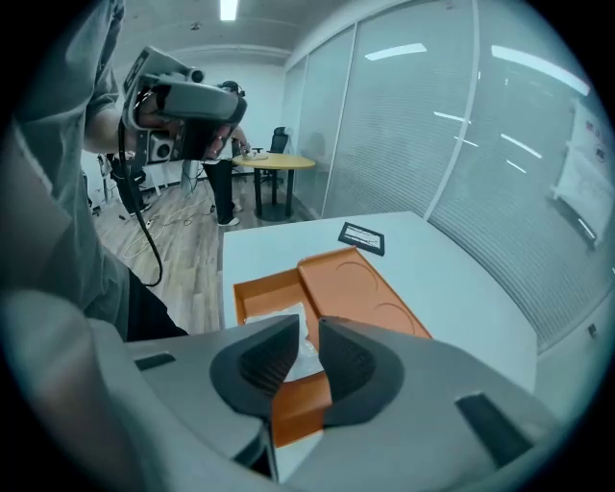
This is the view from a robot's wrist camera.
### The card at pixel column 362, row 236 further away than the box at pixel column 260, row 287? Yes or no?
Yes

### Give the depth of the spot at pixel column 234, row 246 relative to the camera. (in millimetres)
384 mm from the camera.

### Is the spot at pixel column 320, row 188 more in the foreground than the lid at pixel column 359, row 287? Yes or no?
No

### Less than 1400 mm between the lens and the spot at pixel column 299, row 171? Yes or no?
No

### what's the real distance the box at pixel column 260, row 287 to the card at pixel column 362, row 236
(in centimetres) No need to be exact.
36 cm

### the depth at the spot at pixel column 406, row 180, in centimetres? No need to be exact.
Maybe 79 cm.

